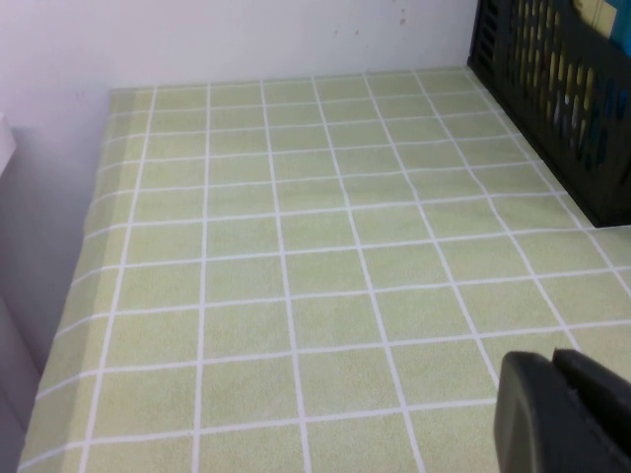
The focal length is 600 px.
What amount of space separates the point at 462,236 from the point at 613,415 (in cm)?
30.5

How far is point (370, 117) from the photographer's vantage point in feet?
1.659

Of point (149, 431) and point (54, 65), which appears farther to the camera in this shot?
point (54, 65)

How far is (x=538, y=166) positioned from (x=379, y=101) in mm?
152

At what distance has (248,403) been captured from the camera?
0.289 metres

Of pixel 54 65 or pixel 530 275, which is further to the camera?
pixel 54 65

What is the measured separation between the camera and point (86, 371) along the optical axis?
304 millimetres

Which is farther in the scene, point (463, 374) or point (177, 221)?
point (177, 221)

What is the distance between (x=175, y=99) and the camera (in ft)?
1.735

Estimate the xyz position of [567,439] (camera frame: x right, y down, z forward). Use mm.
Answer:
(32, 25, 76)

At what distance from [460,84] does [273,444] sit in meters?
0.399

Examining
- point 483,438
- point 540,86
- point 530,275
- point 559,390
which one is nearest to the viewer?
point 559,390

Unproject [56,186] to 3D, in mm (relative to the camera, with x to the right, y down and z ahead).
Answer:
(-257, -56, 599)

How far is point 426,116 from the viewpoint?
508mm

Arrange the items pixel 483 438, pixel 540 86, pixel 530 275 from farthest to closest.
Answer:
pixel 540 86 > pixel 530 275 > pixel 483 438

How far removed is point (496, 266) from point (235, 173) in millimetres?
196

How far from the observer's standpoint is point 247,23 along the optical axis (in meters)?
0.527

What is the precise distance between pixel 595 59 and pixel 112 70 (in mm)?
389

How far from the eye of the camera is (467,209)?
408 millimetres

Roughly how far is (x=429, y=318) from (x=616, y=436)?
24.8 cm

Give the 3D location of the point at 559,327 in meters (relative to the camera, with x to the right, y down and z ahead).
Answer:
(0.132, 0.046, 0.328)

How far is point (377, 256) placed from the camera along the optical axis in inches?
14.59

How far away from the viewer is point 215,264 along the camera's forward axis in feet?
1.196
